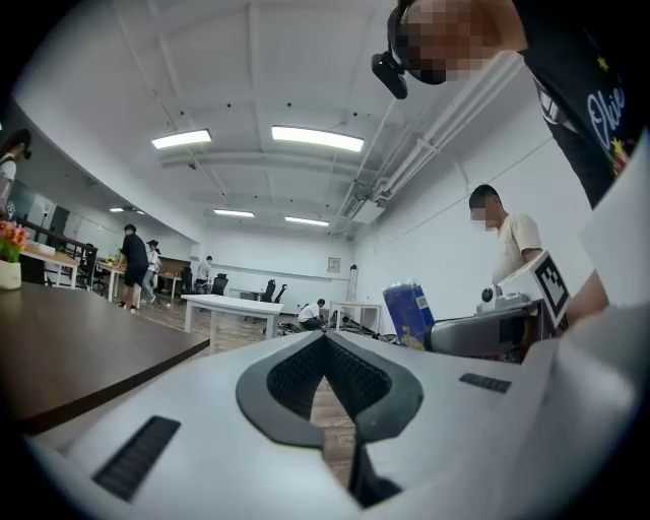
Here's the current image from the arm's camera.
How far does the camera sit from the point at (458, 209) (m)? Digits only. 1.52
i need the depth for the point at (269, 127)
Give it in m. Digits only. 2.14
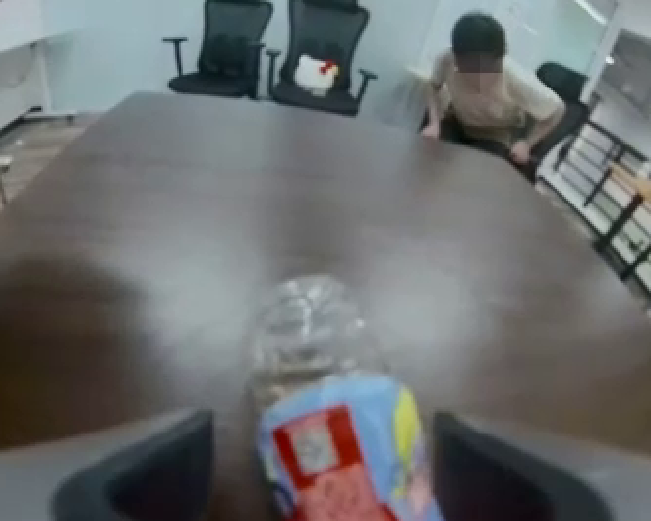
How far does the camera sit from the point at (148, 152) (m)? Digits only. 0.31
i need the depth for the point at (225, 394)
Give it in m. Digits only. 0.15
